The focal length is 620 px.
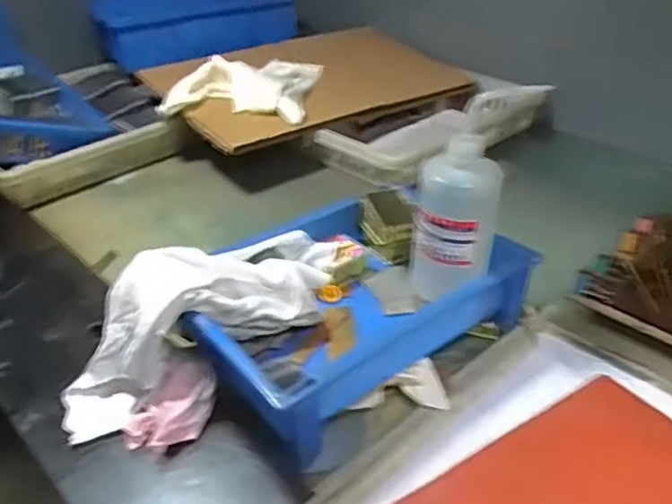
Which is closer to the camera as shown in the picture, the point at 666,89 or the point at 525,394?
the point at 525,394

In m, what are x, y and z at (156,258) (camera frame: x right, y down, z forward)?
(-0.158, 0.006, 0.541)

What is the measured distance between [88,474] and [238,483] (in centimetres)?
12.4

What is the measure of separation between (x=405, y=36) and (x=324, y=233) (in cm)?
91.9

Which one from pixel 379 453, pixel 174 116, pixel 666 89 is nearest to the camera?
pixel 379 453

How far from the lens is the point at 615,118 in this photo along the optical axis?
1501mm

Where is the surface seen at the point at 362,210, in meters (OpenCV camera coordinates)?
(0.030, -0.047, 0.688)

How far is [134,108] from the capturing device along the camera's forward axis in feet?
3.545

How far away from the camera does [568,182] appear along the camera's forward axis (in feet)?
3.336

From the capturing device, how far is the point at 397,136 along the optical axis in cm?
98.5

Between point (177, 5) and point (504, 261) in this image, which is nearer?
point (504, 261)

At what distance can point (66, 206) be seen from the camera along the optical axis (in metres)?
0.877

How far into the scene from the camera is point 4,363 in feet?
2.024

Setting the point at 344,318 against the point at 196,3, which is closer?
the point at 344,318

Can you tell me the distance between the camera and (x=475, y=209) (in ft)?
1.811

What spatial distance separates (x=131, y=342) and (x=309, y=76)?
65.7 cm

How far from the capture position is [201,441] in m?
0.527

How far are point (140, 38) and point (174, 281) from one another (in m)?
0.774

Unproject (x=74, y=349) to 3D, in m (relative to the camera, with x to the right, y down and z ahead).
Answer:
(-0.277, 0.103, 0.651)

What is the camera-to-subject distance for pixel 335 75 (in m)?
1.170

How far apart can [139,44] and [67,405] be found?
2.681ft

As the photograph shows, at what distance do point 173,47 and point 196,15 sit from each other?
0.257 feet

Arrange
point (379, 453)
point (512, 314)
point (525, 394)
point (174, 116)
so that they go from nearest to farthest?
point (379, 453), point (525, 394), point (512, 314), point (174, 116)
